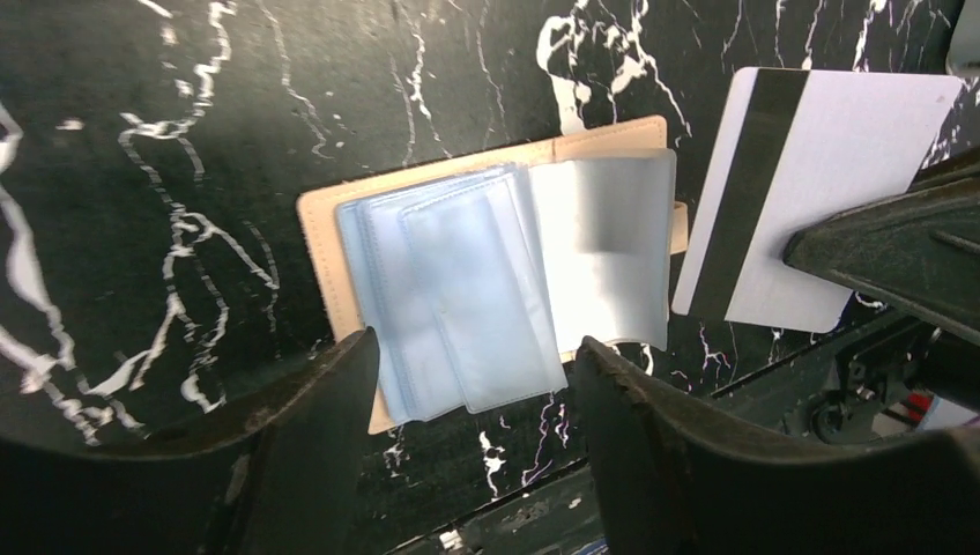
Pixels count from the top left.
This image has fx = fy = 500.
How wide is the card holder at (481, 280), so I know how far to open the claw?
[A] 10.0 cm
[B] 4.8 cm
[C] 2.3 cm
B
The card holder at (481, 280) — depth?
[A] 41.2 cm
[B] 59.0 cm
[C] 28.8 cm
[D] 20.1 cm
D
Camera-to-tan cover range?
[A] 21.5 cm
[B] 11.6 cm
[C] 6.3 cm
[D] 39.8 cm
A
